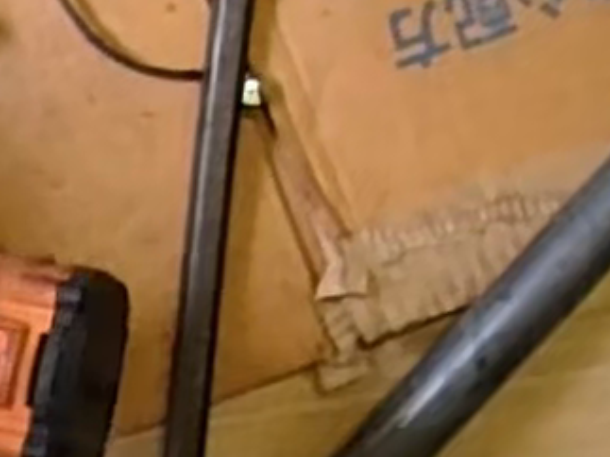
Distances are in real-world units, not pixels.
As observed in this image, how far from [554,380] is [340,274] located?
87 millimetres

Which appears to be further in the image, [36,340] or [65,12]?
[65,12]

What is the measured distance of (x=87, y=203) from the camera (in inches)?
18.99

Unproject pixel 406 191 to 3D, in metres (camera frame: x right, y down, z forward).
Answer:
(0.034, -0.012, 0.489)

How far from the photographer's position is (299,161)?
487 mm

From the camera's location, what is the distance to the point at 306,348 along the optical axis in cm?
49.3

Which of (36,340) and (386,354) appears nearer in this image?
(36,340)

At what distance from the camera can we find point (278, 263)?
19.25 inches

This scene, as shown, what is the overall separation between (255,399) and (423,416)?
0.061 meters

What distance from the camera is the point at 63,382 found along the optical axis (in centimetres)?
35.2

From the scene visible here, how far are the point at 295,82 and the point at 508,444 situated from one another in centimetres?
14.7

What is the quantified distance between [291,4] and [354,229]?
3.07 inches

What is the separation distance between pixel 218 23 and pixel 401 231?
0.092m

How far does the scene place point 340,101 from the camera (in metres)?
0.488

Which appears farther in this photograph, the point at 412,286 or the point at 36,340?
the point at 412,286

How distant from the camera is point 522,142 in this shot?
49.2 centimetres

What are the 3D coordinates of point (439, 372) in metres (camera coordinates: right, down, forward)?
(0.043, 0.047, 0.473)

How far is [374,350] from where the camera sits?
49.4cm

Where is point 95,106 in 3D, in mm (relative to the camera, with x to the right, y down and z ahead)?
(-71, -41, 484)

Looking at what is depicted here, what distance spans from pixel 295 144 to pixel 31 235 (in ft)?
0.310

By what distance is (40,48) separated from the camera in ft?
1.582
